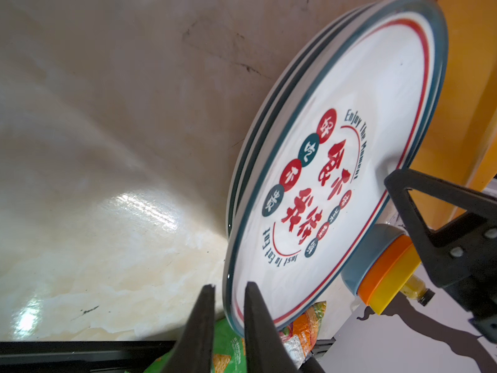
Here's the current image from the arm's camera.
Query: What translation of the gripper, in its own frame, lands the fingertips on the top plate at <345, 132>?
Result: 7.8cm to the right, 5.2cm up and 6.9cm forward.
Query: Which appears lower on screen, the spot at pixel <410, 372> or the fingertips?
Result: The spot at pixel <410, 372>.
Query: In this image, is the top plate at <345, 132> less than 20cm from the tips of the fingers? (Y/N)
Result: Y.
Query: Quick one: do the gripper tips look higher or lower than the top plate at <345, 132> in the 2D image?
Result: Lower.
